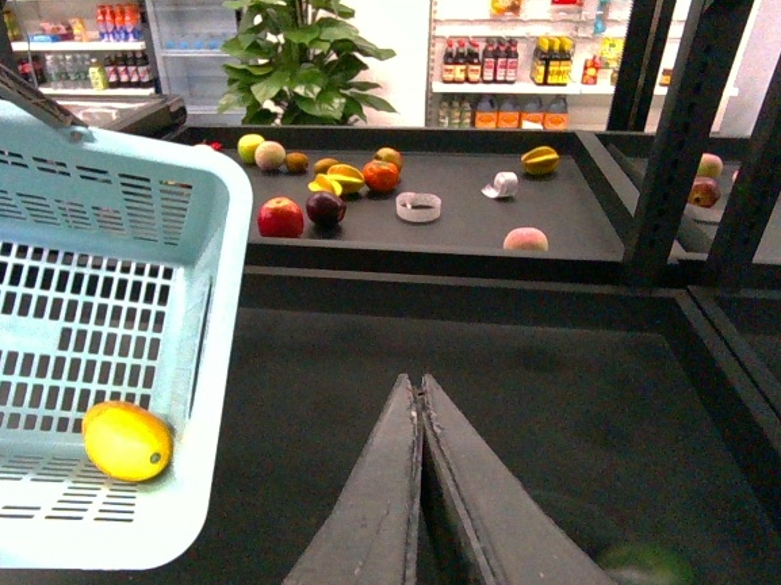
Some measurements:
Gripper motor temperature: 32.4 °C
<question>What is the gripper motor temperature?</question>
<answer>32.4 °C</answer>
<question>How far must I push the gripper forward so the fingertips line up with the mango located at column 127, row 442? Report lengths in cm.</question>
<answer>22.6 cm</answer>
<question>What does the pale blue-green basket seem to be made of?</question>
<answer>Plastic</answer>
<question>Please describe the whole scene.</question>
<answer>A dark gripper reaches over a black surface, with a pale blue-green basket on the left holding a yellow fruit. Assorted fruits and a couple of white items sit on a raised dark surface behind it. In the background are a leafy green plant and shelves stocked with bottles and other goods.</answer>
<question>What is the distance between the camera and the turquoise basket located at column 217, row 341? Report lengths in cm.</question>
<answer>37.3 cm</answer>
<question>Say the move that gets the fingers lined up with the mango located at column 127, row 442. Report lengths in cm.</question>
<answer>Left: 19.3 cm and down: 26.8 cm</answer>
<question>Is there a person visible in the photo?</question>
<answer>No</answer>
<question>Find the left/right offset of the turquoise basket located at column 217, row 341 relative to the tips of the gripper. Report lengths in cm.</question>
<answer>Left: 10.6 cm</answer>
